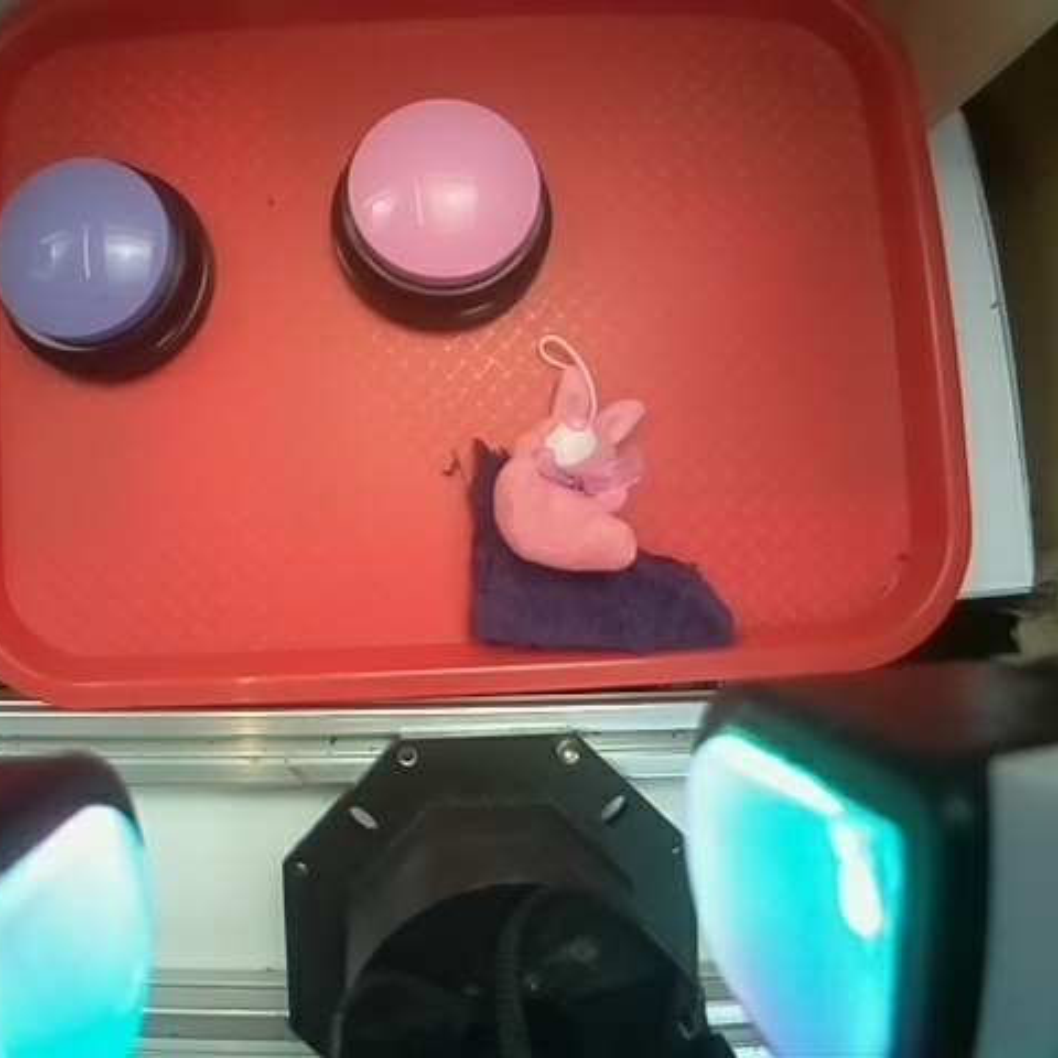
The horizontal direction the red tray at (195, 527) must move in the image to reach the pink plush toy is right.
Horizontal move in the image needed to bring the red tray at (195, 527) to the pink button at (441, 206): right.
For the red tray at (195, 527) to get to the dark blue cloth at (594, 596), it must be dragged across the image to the right.
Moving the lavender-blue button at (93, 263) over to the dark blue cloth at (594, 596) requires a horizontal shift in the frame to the right.
